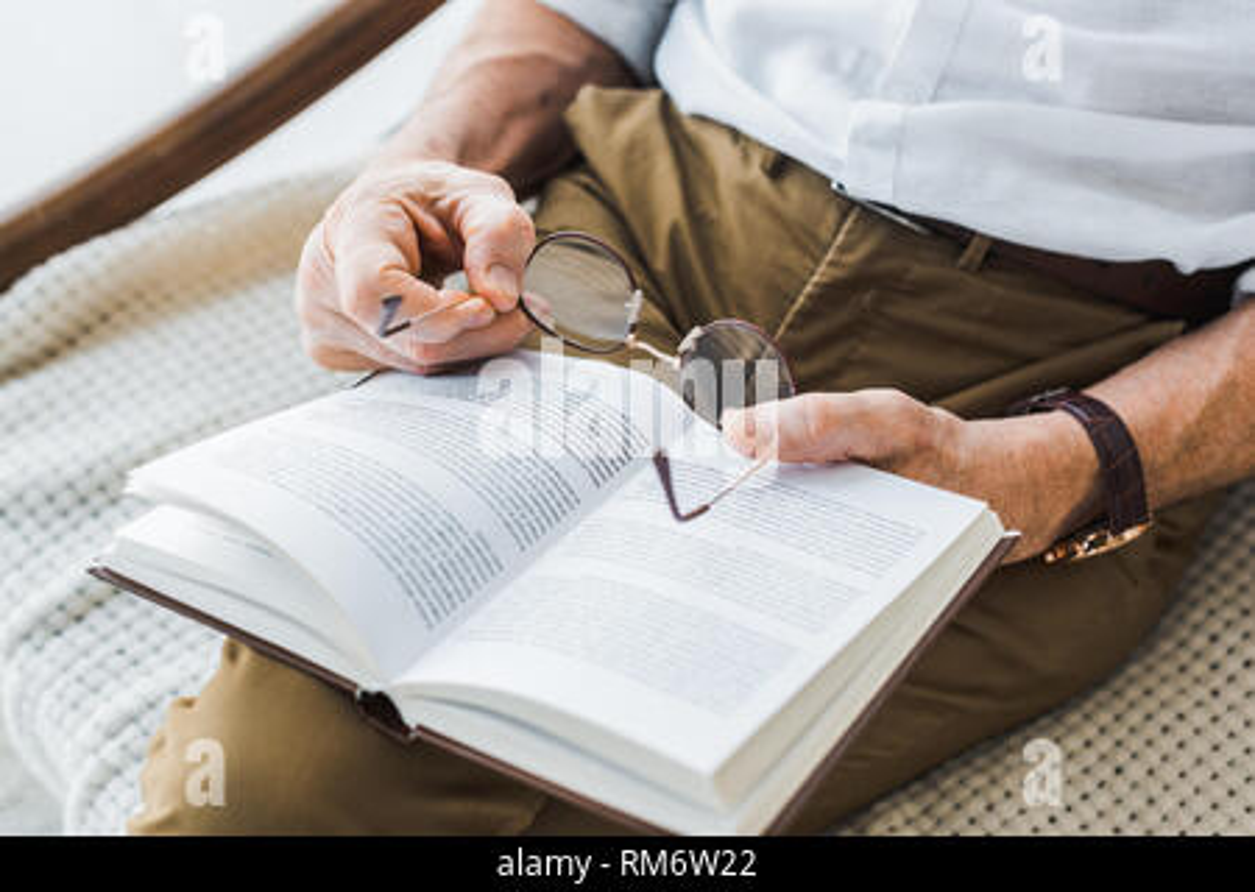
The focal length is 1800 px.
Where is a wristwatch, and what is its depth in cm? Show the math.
Position in the image: (1111, 475)
Opposite edges: (1075, 391), (1119, 547)
Apparent size = √((1119 − 1075)² + (547 − 391)²) = 162 px
Real size ≈ 5.9 cm
Distance from the camera = focal length × real size / apparent size = 1800 × 5.9 / 162 = 65.6 cm
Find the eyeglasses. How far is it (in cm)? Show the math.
Position in the image: (609, 327)
Opposite edges: (386, 305), (793, 394)
Apparent size = √((793 − 386)² + (394 − 305)²) = 417 px
Real size ≈ 14.8 cm
Distance from the camera = focal length × real size / apparent size = 1800 × 14.8 / 417 = 63.9 cm
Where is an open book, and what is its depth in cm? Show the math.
Position in the image: (561, 581)
Opposite edges: (135, 489), (921, 648)
Apparent size = √((921 − 135)² + (648 − 489)²) = 802 px
Real size ≈ 24.8 cm
Distance from the camera = focal length × real size / apparent size = 1800 × 24.8 / 802 = 55.7 cm
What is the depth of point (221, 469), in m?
0.579
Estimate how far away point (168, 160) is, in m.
0.834
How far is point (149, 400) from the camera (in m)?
0.802
